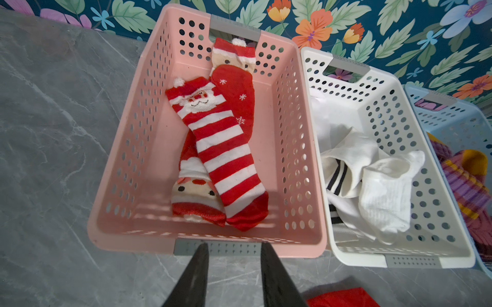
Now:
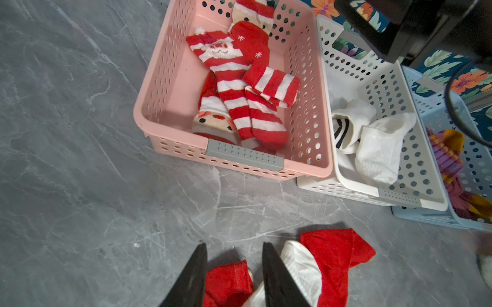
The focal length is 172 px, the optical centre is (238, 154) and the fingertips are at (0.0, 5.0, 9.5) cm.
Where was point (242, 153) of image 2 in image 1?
[215, 250]
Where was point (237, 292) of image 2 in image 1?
out of view
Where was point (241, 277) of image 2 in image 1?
out of view
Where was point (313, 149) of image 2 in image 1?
[305, 212]
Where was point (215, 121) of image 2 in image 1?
[194, 188]
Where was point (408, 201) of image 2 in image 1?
[424, 265]
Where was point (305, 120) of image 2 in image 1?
[295, 172]
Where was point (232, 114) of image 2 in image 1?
[212, 177]
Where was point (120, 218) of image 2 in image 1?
out of view
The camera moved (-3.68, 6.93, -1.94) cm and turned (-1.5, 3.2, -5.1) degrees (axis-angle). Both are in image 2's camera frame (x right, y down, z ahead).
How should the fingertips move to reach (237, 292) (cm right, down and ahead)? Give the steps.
Same point in image 1: out of view, so can't triangulate
Estimated depth ≈ 19.3 cm
Right of the camera ≈ 0.0 cm
Down from the camera ≈ 14.6 cm
Offset = (right, down, depth) − fingertips = (0.0, 14.6, 19.3) − (0.0, 5.0, 9.5) = (0.0, 9.6, 9.8) cm
Between the fingers? no
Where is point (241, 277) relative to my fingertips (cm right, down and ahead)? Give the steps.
Same point in image 1: out of view, so can't triangulate
Estimated depth ≈ 19.4 cm
Right of the camera ≈ 0.4 cm
Down from the camera ≈ 13.1 cm
Offset = (right, down, depth) − fingertips = (0.4, 13.1, 19.4) − (0.0, 5.0, 9.5) = (0.4, 8.1, 9.9) cm
Between the fingers? no
